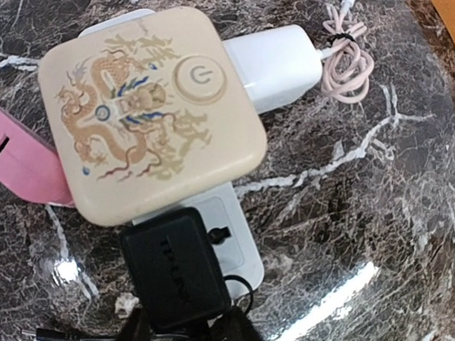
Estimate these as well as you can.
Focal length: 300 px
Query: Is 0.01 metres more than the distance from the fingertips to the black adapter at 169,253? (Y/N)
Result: N
